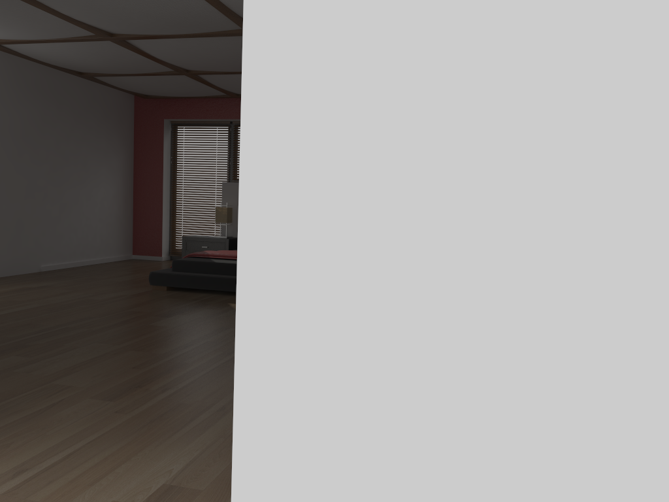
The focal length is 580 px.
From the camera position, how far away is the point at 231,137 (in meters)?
8.53

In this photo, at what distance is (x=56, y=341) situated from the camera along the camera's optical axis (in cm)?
370

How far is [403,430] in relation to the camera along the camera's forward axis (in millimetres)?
1418

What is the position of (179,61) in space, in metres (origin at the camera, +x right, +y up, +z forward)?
(-1.58, 1.94, 5.92)

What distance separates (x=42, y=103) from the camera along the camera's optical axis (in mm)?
6870

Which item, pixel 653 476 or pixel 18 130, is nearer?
pixel 653 476

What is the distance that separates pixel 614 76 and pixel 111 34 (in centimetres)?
498

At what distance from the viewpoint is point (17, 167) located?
6.55 metres

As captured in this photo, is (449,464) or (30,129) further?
(30,129)

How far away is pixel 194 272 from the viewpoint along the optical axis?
5946 millimetres

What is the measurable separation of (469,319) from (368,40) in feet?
2.30

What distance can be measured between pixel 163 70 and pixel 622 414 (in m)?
6.36

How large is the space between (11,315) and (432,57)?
4.21 meters

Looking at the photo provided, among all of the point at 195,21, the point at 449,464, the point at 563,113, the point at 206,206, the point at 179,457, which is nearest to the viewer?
the point at 563,113

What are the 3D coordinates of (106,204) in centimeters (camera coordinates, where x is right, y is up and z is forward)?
(-321, 66, 813)

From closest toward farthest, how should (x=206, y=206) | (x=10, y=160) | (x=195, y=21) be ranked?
(x=195, y=21), (x=10, y=160), (x=206, y=206)

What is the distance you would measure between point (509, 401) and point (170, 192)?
8.12m

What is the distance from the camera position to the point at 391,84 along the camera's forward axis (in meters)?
1.37

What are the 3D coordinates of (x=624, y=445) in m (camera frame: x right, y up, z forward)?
(0.65, -0.44, 1.30)

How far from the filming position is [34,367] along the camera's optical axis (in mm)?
3138

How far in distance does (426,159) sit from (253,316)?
1.93 ft

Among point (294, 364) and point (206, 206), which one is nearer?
point (294, 364)

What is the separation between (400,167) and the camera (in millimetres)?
1376
